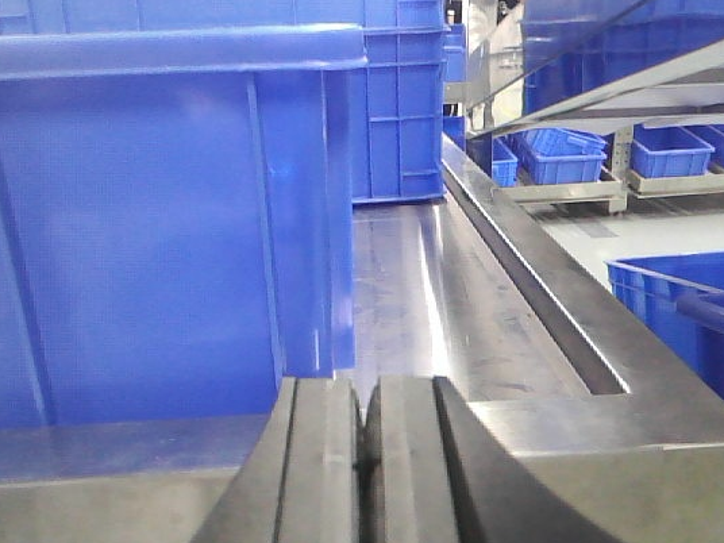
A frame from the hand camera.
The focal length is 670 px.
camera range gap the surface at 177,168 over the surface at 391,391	15 centimetres
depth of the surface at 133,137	25 centimetres
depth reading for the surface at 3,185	26 centimetres
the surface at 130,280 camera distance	27 centimetres
